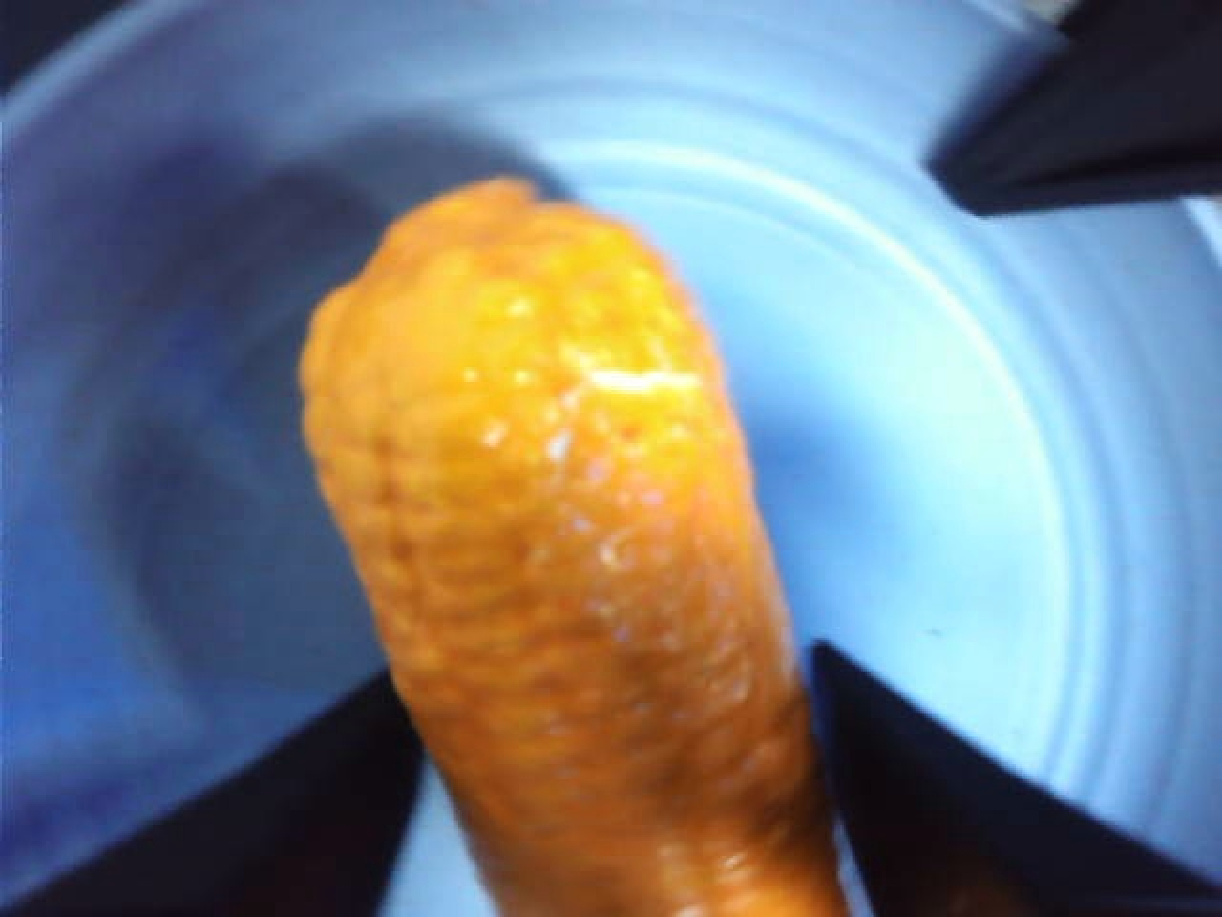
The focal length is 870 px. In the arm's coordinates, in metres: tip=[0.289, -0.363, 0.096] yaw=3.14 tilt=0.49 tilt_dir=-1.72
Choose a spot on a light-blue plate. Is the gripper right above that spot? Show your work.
Light-blue plate: at (982, 400)
Going straight down, the gripper lands at: (632, 668)
Offset right in the image ≈ 0.058 m
Offset up in the image ≈ 0.041 m
Image right, in the arm's axes = (cos(yaw), sin(yaw)) = (cos(3.14), sin(3.14)) = (-1.000, 0.002)
Image up, in the arm's axes = (-sin(yaw), cos(yaw)) = (-0.002, -1.000)
Move = offset right × image right + offset up × image up = 0.058 × (-1.000, 0.002) + 0.041 × (-0.002, -1.000) = (-0.058, -0.041) m
New position = tip + move = (0.289, -0.363) + (-0.058, -0.041) = (0.231, -0.404) m
Distance to move = √((-0.058)² + (-0.041)²) = 0.071 m
Lined up (within 0.02 m)? 0.071 ≥ 0.02, so no
